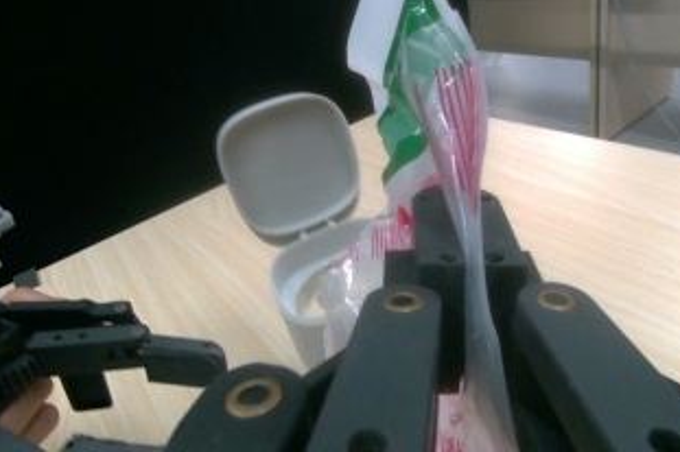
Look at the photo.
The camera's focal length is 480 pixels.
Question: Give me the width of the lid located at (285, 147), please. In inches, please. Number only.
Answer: 2.9

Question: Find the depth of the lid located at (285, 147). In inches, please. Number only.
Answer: 10.4

